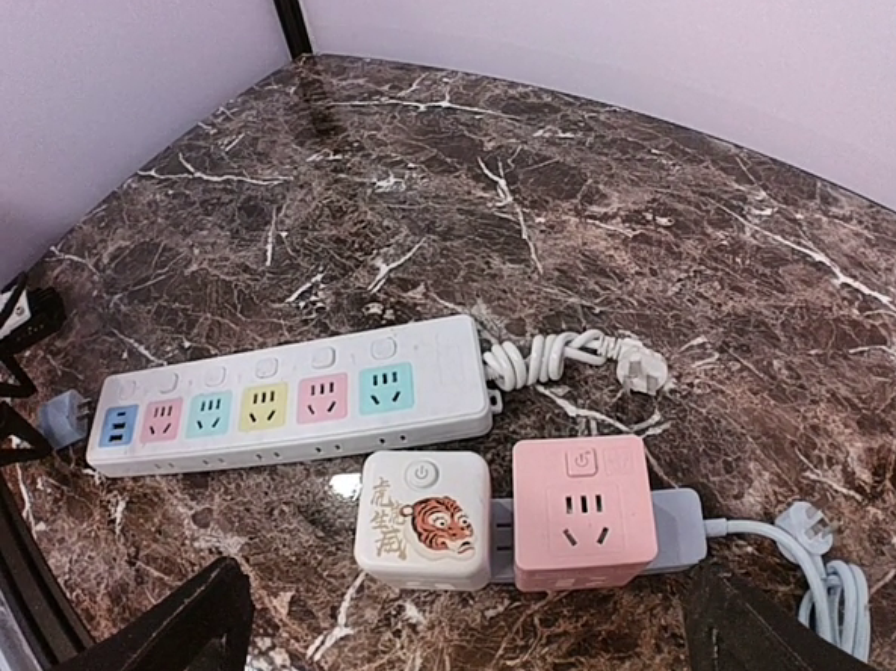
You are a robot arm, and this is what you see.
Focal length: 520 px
Q1. Measured horizontally, which is nearer the right border of the photo: the white power strip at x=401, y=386 or the pink cube at x=585, y=535? Return JSON.
A1. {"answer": "the pink cube"}

Q2. To approach the pink cube at x=585, y=535 from its side facing away from the gripper, should you come in from the right or left, in the camera's view? Return JSON.
A2. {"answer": "right"}

Q3. Which of the pink cube at x=585, y=535 or the white power strip would a ball rolled straight from the camera at constant speed take longer to hit, if aimed at each in turn? Return JSON.
A3. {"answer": "the white power strip"}

Q4. Would the pink cube at x=585, y=535 need a longer hook than the white power strip to pull it in to the camera? Return JSON.
A4. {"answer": "no"}

Q5. If a left-to-right scan line sweeps across the photo, does it pass the gripper after or before the white power strip? Return JSON.
A5. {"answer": "after"}

